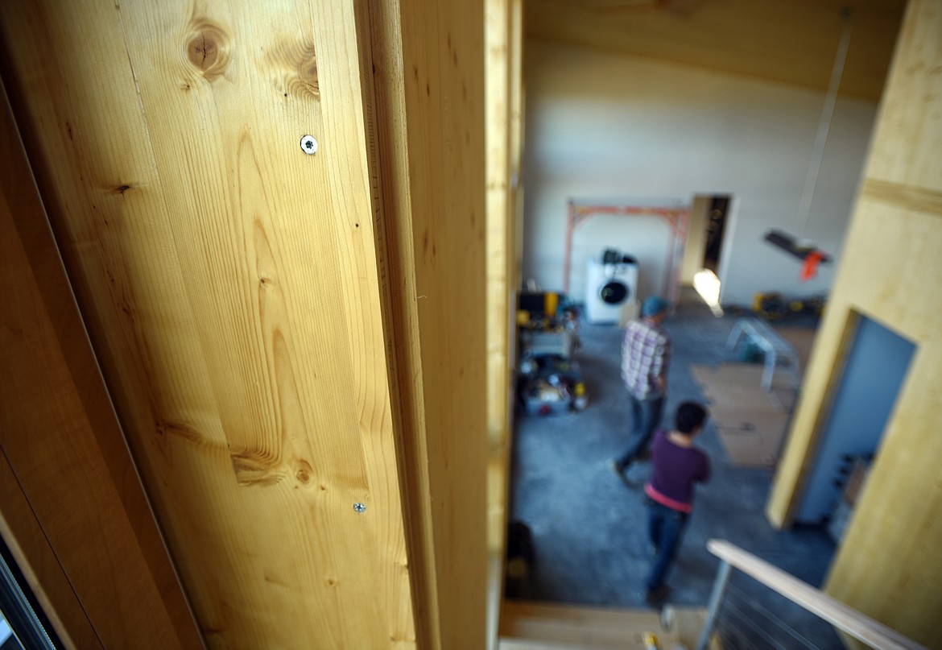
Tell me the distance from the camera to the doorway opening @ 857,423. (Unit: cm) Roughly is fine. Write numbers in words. four hundred seventy-five centimetres
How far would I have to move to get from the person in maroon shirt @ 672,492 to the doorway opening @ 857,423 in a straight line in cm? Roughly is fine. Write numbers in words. one hundred seventy-four centimetres
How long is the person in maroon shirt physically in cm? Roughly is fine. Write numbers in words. one hundred forty-six centimetres
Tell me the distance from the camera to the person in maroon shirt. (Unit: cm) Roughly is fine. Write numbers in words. four hundred twenty-seven centimetres
